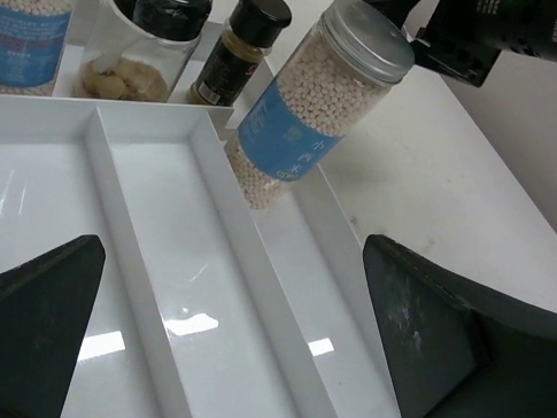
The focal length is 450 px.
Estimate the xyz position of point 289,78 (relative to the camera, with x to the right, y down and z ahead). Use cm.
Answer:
(0.7, -7.8, 26.5)

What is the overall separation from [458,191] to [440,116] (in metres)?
0.146

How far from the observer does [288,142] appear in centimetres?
28.1

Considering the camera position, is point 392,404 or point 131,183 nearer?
point 131,183

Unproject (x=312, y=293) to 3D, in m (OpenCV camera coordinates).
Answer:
(0.024, 0.060, 0.327)

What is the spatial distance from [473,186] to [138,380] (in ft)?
1.575

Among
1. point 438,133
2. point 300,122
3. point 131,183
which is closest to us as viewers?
point 300,122

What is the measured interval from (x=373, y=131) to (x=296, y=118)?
0.263 m

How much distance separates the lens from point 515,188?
64.1 cm

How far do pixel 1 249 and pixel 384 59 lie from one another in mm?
223

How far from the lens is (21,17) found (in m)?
0.203

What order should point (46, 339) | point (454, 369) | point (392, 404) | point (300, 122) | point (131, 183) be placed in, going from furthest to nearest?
point (392, 404) > point (131, 183) > point (300, 122) > point (46, 339) > point (454, 369)

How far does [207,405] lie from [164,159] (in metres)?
0.167

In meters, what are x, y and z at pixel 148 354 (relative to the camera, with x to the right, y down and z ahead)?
(-0.069, 0.077, 0.234)

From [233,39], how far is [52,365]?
0.260 metres

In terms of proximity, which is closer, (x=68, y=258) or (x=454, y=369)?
(x=454, y=369)

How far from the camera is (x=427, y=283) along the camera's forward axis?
0.329ft

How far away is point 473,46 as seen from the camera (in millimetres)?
340

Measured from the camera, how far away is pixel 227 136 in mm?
360

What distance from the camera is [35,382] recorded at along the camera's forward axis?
0.338 ft

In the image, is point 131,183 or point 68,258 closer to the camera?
point 68,258

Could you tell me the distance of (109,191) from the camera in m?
0.260

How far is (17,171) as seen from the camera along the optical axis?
25.1cm
